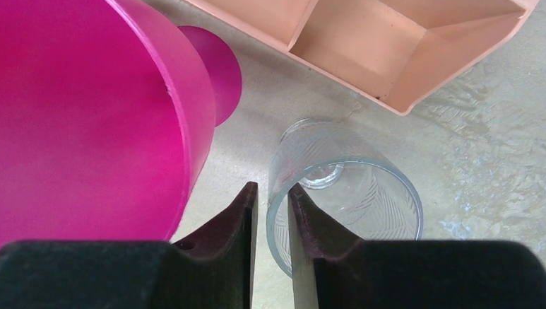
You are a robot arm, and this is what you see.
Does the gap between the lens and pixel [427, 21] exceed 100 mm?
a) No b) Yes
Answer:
b) Yes
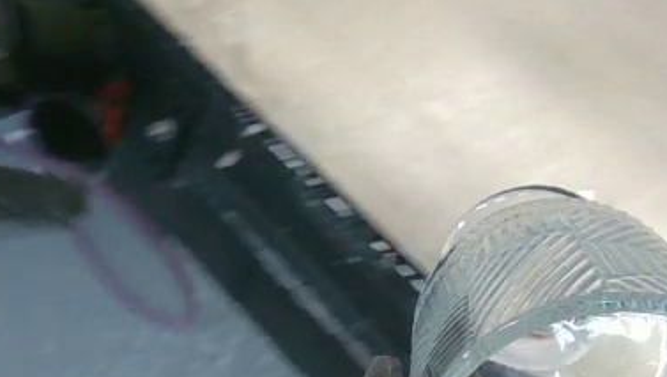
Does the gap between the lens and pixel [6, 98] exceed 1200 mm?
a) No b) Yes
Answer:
a) No
